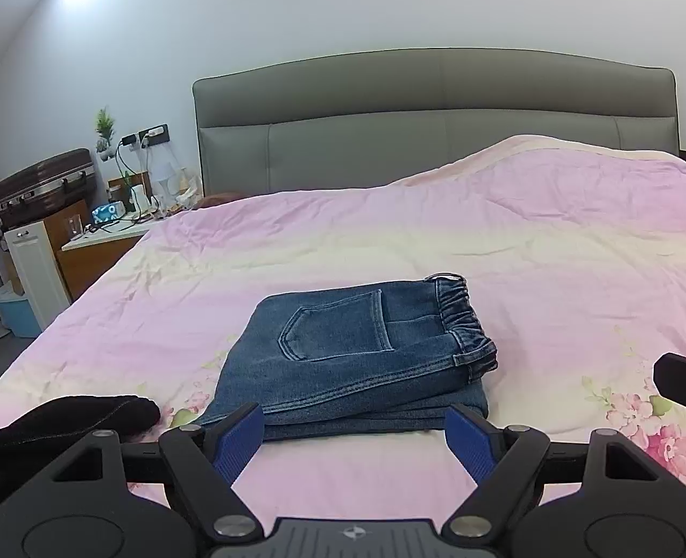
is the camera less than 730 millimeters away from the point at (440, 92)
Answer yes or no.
no
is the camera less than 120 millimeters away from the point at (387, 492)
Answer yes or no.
no
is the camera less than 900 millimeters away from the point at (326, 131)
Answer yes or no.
no
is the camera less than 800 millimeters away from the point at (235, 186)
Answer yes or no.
no
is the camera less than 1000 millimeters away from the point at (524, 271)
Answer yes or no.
yes
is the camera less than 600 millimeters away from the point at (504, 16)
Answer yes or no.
no
